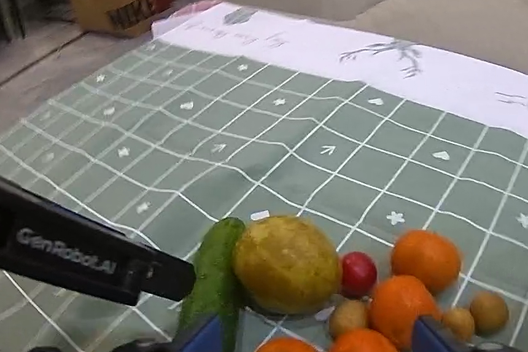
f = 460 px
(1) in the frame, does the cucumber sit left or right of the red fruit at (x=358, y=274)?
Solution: left
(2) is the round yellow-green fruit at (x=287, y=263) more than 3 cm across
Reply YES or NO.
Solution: YES
